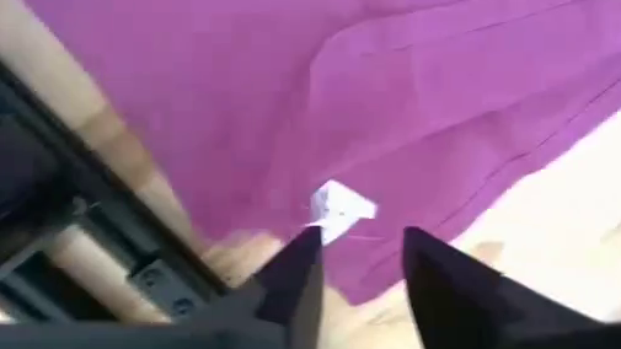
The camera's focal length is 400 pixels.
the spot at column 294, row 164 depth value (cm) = 19.4
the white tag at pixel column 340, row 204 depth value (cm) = 20.1
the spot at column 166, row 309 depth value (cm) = 18.5
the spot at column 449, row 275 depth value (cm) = 7.4
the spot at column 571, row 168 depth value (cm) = 20.4
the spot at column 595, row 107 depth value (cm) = 19.4
